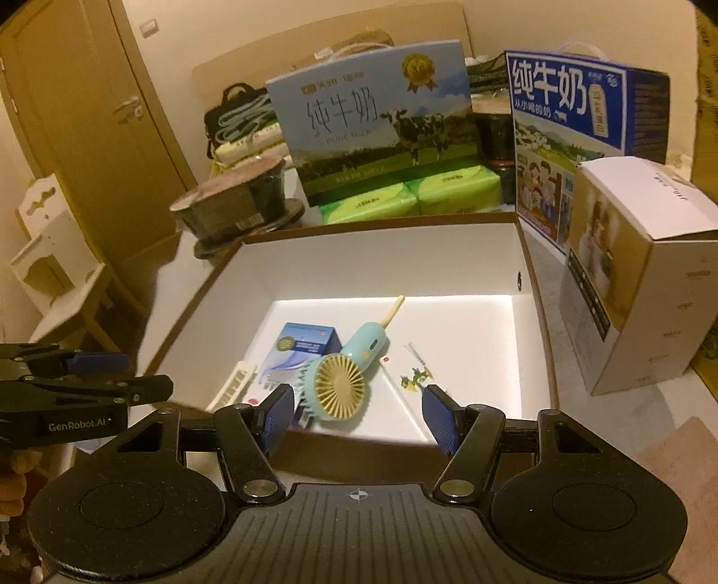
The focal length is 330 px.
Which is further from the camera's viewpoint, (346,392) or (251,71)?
(251,71)

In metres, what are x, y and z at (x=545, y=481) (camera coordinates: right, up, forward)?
(0.038, -0.035, 0.054)

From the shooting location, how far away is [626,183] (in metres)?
0.191

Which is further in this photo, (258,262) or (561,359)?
(258,262)

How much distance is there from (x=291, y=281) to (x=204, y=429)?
1.249 ft

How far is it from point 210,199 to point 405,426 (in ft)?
1.358

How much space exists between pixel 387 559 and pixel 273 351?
0.336m

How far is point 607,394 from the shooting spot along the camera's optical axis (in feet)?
0.853

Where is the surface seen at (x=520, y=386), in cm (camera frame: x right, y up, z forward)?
(16.1, -7.3, 29.8)

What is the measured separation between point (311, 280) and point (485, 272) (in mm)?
223

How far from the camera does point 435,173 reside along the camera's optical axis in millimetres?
467

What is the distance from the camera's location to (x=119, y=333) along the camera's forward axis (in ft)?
4.926

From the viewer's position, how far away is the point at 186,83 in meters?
1.158

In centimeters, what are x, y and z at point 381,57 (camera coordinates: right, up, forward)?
(3.2, 33.1, 34.6)

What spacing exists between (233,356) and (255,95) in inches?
50.78

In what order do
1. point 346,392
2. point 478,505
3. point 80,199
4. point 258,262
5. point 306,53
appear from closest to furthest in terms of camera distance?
1. point 478,505
2. point 346,392
3. point 258,262
4. point 306,53
5. point 80,199

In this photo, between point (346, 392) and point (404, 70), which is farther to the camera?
point (404, 70)

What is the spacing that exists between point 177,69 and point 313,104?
136.5 centimetres

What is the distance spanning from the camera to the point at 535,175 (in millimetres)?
412

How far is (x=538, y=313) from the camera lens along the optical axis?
0.226 metres

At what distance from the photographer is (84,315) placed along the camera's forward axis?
3.221ft

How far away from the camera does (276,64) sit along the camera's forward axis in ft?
3.821

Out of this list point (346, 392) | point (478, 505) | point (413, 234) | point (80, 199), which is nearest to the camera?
point (478, 505)
